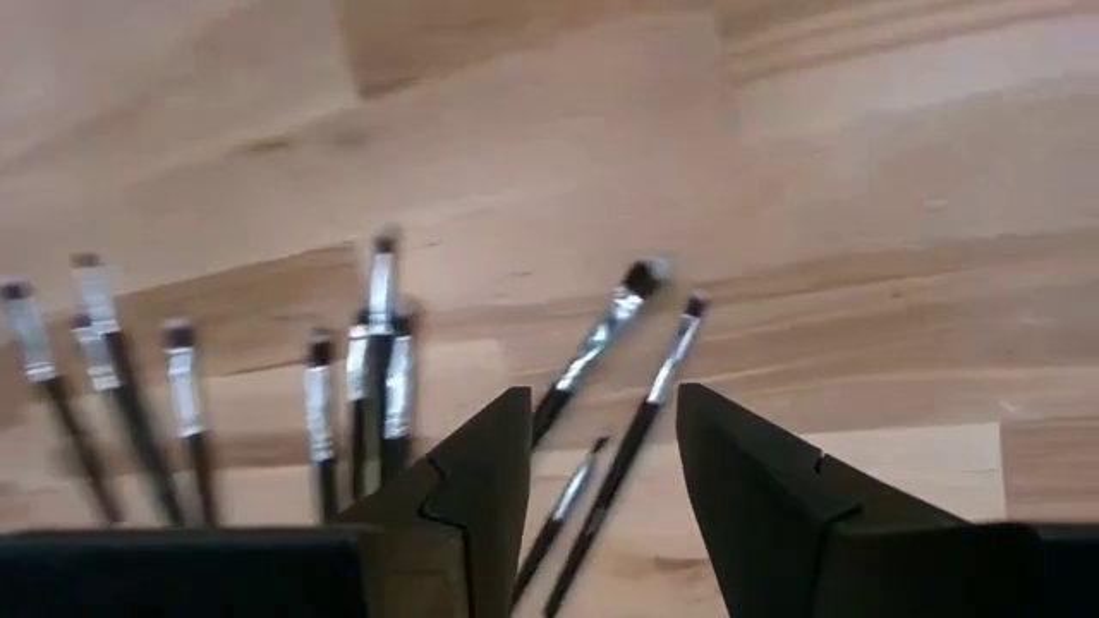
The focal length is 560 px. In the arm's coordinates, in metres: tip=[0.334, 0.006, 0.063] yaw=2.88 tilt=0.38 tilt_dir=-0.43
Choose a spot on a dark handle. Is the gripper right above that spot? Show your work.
Dark handle: pixel (55, 387)
Spot straight below the gripper: (678, 308)
Gap right in the image ~ -0.302 m
Gap up in the image ~ -0.070 m
Image right, in the arm's axes = (cos(yaw), sin(yaw)) = (cos(2.88), sin(2.88)) = (-0.966, 0.259)
Image up, in the arm's axes = (-sin(yaw), cos(yaw)) = (-0.259, -0.966)
Move = gap right * image right + gap up * image up = -0.302 * (-0.966, 0.259) + (-0.070) * (-0.259, -0.966) = (0.310, -0.011) m
Goal = tip + move = (0.334, 0.006) + (0.310, -0.011) = (0.644, -0.005) m
Length of the move = sqrt(0.310**2 + (-0.011)**2) = 0.310 m
Lined up (within 0.02 m)? 0.310 >= 0.02, so no
